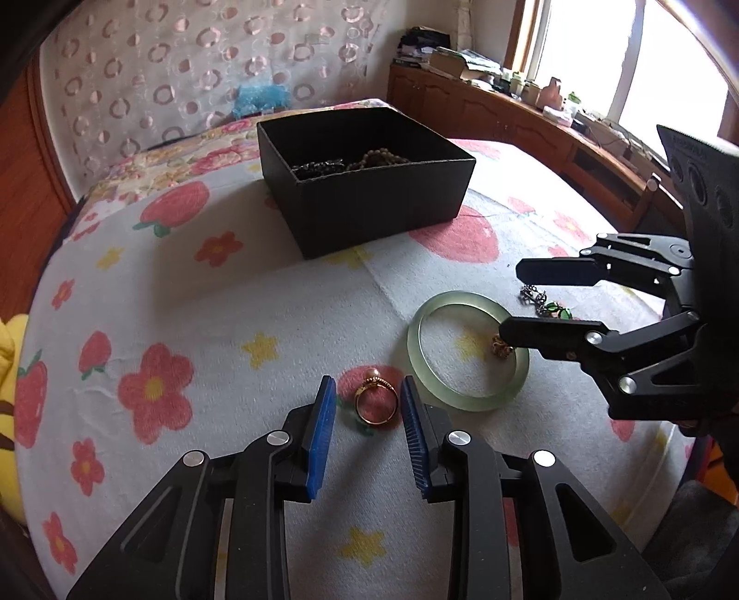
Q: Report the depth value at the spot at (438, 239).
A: It's 19.5 cm away.
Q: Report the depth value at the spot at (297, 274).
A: It's 16.6 cm away.
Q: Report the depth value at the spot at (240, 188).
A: It's 21.8 cm away.
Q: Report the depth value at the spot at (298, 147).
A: It's 21.2 cm away.
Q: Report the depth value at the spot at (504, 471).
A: It's 6.5 cm away.
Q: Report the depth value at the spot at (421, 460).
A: It's 7.3 cm away.
